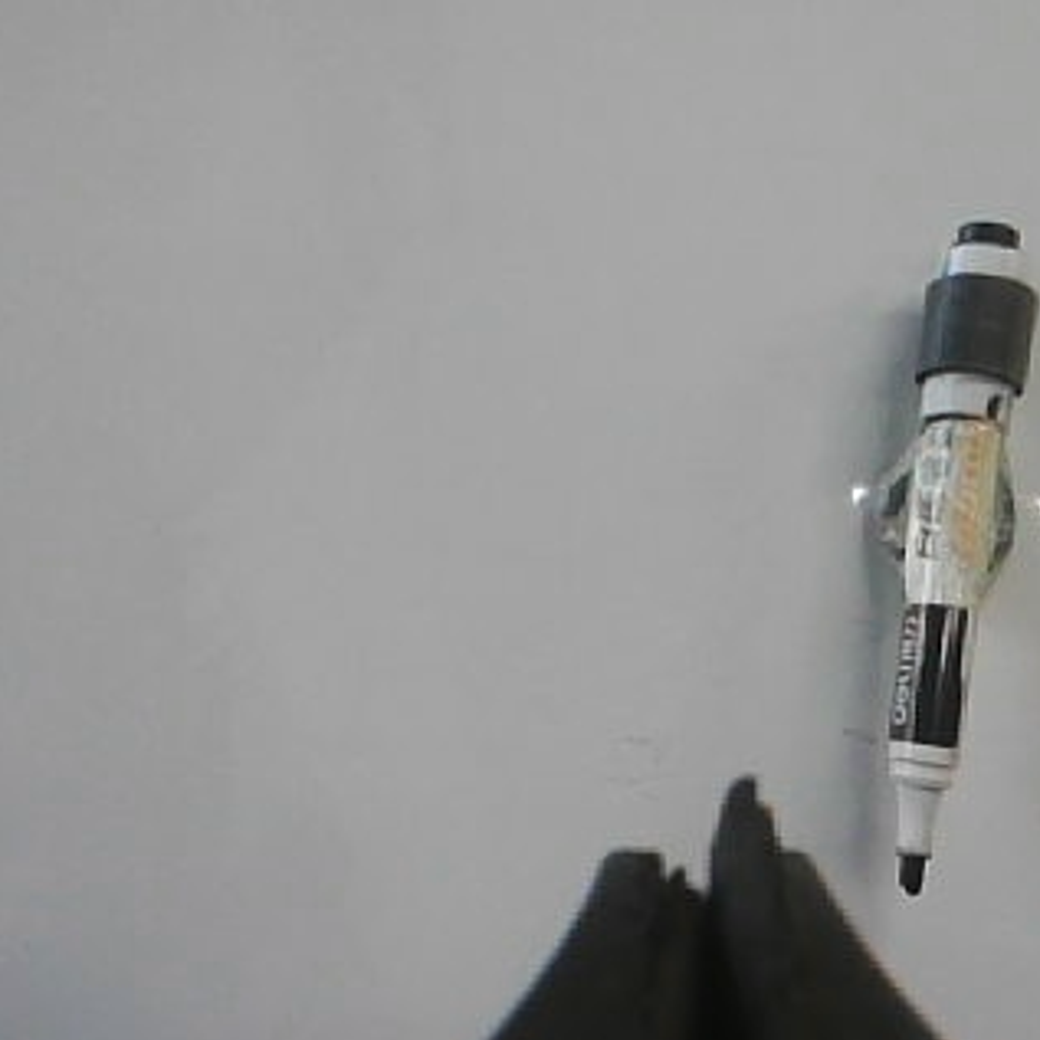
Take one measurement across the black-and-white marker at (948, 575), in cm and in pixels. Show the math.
Physical size ≈ 13.9 cm
Edges: (911, 890), (990, 225)
Size in pixels = √((990 − 911)² + (890 − 225)²) = 670 px
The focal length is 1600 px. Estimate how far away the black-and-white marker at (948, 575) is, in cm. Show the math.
Distance = focal length × physical size / size in pixels = 1600 × 13.9 / 670 = 33.2 cm
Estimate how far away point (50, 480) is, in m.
0.359
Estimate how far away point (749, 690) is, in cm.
35.2
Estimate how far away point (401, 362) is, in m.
0.358
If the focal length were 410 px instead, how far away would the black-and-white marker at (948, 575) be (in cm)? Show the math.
Distance = focal length × physical size / size in pixels = 410 × 13.9 / 670 = 8.5 cm
